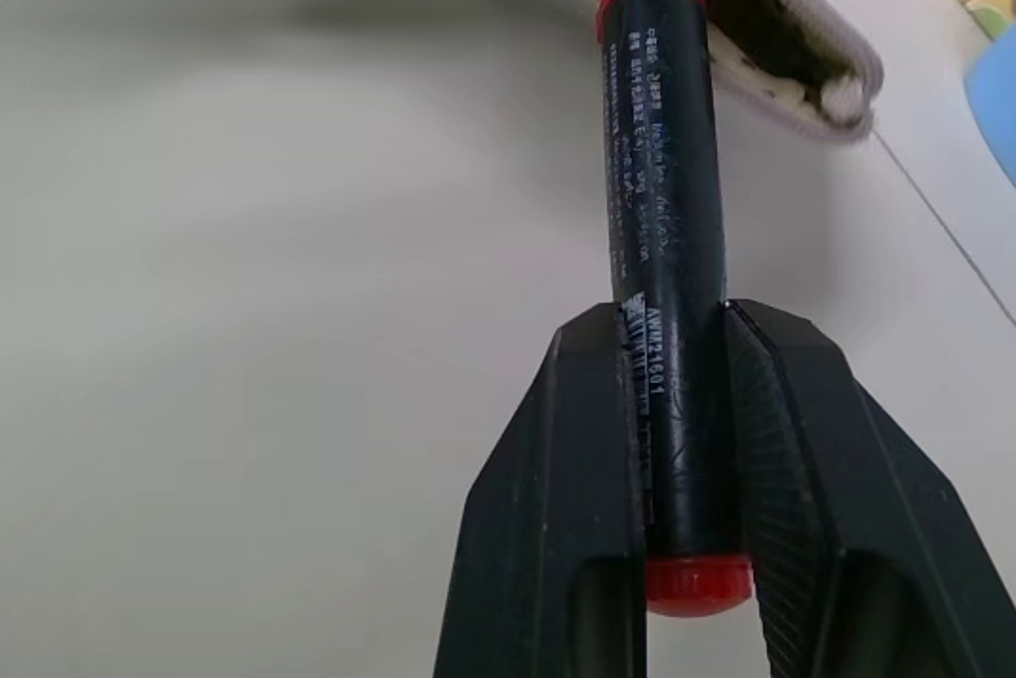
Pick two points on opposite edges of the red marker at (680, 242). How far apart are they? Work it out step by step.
True size ≈ 1.5 cm
Edge pixels: (611, 248), (723, 239)
Apparent size = √((723 − 611)² + (248 − 239)²) = 112 px
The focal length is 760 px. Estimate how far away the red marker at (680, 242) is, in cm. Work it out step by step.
Depth = focal length × true size / apparent size = 760 × 1.5 / 112 = 10.2 cm
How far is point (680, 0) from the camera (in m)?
0.11
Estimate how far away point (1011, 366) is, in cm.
24.3
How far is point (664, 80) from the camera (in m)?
0.11
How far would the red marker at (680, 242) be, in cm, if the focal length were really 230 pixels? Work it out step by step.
Depth = focal length × true size / apparent size = 230 × 1.5 / 112 = 3.1 cm
